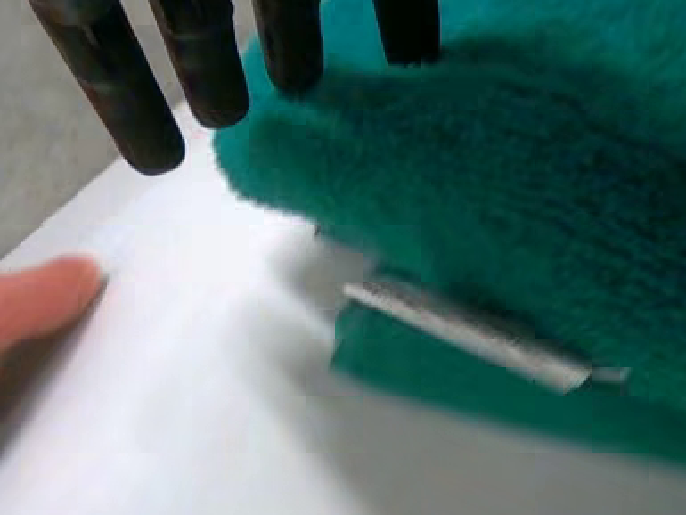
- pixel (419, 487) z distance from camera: 0.162 metres
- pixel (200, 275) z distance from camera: 0.307 metres
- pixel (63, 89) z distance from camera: 0.613 metres
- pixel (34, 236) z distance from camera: 0.608 metres
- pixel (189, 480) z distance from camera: 0.205 metres
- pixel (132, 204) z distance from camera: 0.466 metres
